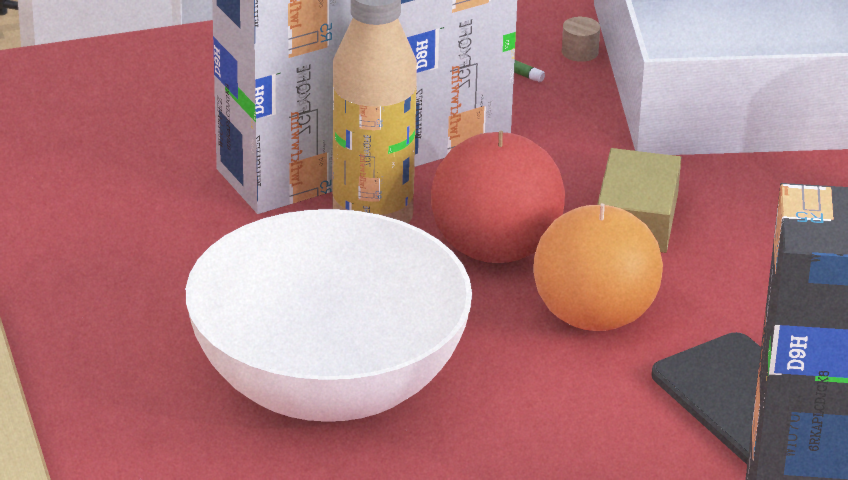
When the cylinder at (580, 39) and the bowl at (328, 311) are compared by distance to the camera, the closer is the bowl.
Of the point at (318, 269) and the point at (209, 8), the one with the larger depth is the point at (209, 8).
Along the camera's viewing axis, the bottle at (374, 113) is 1.64 metres out.
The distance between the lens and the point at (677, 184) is 1.71 metres.
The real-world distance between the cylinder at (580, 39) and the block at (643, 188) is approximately 0.20 metres.
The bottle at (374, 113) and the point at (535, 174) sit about 0.10 metres from each other.
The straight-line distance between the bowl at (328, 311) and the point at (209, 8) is 1.47 metres.
